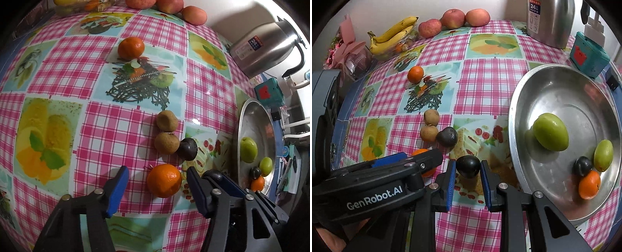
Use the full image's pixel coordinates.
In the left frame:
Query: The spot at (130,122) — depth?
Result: 5.3 in, roughly.
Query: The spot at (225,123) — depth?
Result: 7.1 in, roughly.
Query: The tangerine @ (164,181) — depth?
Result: 4.1 in, roughly.
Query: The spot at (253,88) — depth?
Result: 10.0 in, roughly.
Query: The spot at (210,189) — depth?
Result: 3.1 in, roughly.
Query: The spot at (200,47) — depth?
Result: 7.6 in, roughly.
